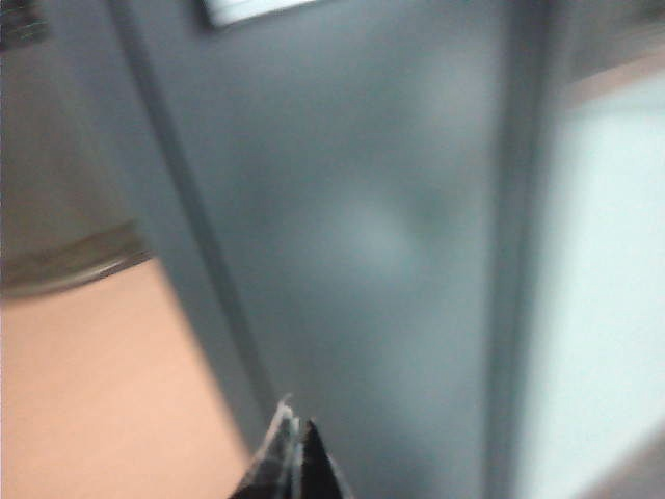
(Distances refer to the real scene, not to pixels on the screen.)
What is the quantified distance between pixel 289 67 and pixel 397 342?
24.2 centimetres

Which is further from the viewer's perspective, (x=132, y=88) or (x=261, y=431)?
(x=261, y=431)

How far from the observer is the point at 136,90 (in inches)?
8.21

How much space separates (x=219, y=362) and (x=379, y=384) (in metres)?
0.16

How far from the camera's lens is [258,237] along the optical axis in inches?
10.81

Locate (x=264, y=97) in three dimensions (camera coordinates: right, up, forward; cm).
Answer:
(-3.9, 7.9, 24.2)

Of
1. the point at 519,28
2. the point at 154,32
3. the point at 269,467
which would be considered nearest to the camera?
the point at 269,467

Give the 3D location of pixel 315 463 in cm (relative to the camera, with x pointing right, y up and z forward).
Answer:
(-0.5, -3.7, 8.3)

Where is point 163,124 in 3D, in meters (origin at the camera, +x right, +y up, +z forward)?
(-0.083, 0.059, 0.220)

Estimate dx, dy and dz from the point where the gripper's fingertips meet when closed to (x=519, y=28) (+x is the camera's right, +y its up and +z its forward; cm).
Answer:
(12.3, 18.0, 20.8)

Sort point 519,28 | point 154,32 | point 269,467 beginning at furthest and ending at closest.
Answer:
point 519,28 > point 154,32 > point 269,467

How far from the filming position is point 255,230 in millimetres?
271

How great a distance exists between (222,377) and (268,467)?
23.4 cm

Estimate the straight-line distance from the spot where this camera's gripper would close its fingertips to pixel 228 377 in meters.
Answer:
0.23

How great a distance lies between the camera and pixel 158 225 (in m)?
0.24

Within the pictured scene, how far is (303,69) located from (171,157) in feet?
0.27

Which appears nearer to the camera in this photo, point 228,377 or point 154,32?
point 154,32

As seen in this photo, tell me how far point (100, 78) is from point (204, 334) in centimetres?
14.9

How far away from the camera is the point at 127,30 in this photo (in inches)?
7.82

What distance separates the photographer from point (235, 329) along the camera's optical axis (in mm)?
292

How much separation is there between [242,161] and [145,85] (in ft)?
0.19

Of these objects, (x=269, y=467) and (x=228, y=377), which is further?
(x=228, y=377)

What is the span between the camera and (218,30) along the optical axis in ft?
0.71

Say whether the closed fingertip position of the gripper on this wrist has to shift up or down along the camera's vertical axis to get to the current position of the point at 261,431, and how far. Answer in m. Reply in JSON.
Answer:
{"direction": "down", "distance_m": 0.094}

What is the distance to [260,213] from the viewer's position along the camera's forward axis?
0.27 meters

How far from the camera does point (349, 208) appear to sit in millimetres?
301

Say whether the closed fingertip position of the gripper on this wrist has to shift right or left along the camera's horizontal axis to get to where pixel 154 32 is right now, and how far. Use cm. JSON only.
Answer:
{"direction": "left", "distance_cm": 7.1}
